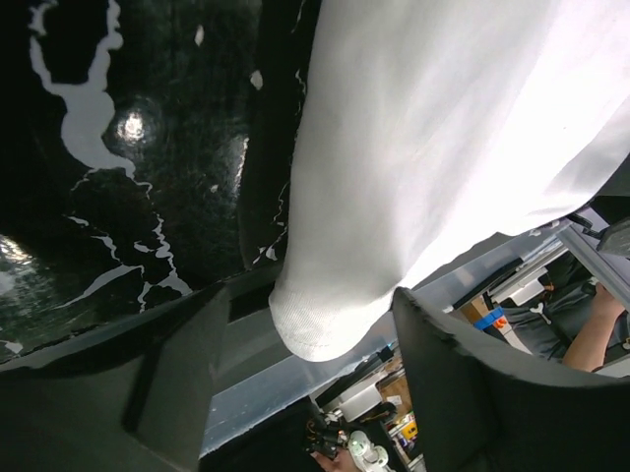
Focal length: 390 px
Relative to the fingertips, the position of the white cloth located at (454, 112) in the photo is higher.
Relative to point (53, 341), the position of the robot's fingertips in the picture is higher.
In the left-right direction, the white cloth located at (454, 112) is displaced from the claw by 3 centimetres to the right.
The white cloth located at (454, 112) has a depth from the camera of 8 centimetres.
